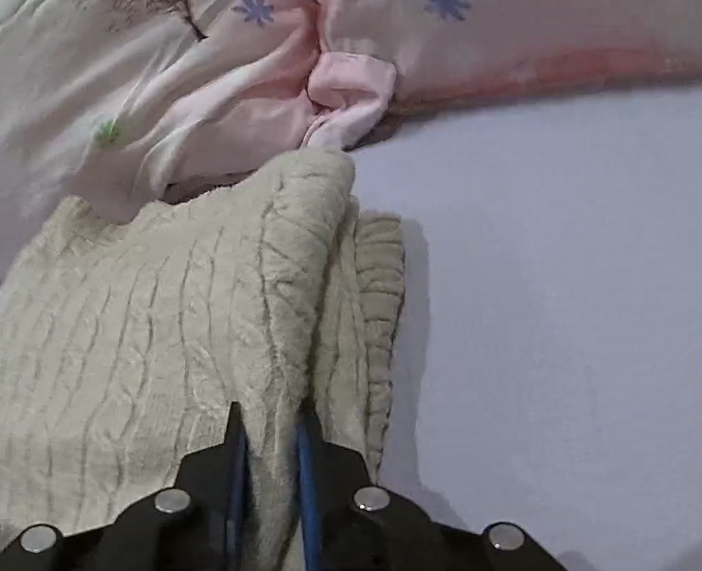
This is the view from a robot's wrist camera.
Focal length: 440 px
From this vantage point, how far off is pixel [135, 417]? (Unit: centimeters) 12.0
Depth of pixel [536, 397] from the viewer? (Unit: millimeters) 128
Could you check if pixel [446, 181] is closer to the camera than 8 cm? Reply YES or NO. NO.
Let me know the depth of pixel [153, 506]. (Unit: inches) 2.7
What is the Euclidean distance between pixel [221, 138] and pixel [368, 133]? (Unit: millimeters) 93
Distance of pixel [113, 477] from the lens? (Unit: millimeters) 112
